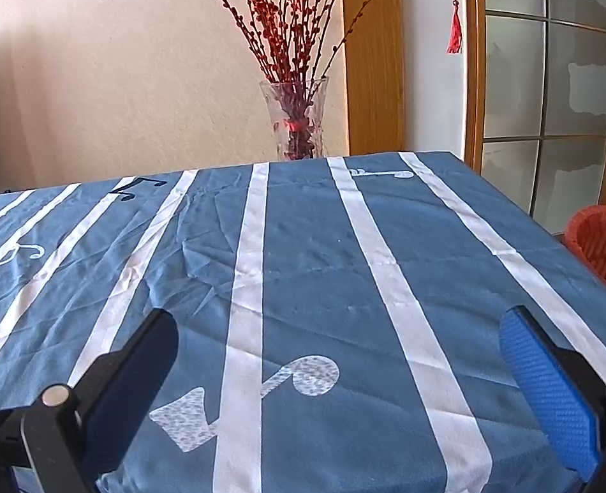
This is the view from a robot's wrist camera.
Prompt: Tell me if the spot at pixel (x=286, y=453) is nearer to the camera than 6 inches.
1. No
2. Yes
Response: 1.

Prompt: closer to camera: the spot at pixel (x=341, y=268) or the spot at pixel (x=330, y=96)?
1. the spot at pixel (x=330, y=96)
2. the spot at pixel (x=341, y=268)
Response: 2.

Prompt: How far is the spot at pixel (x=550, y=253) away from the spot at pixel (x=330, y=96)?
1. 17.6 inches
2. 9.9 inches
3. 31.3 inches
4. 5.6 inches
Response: 3.

